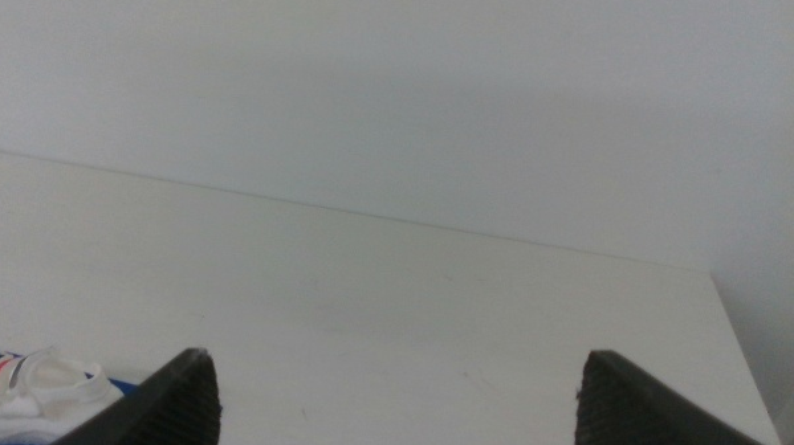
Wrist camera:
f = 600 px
The arm's lateral step to align the jaws with the shoe @ (x=19, y=394) is 223 mm to the left.
The forward distance from the fingertips along the tool axis to the shoe @ (x=19, y=394) is 212 mm.
